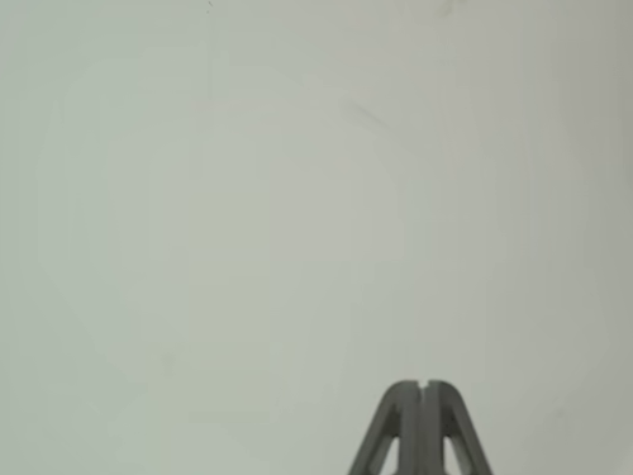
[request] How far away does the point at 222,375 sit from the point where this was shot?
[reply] 635 mm
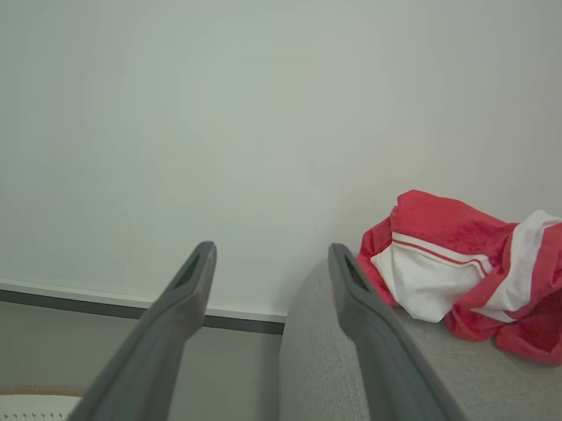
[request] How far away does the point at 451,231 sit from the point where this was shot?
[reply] 322 mm
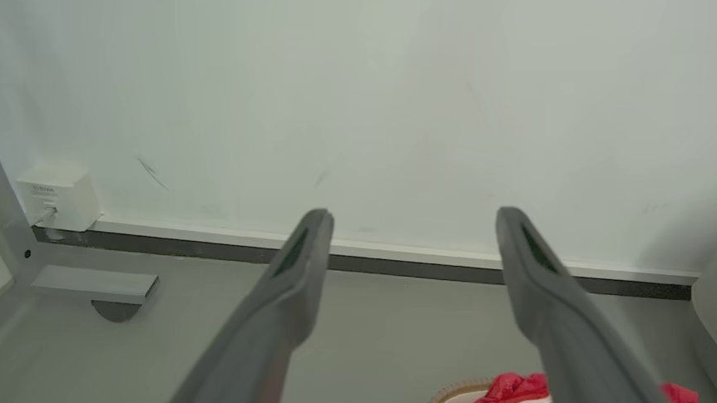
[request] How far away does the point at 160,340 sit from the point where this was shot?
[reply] 648 mm
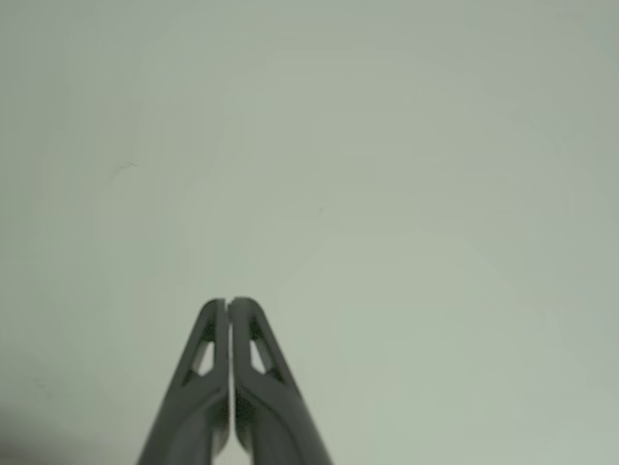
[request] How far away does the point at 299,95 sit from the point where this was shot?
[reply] 549 mm
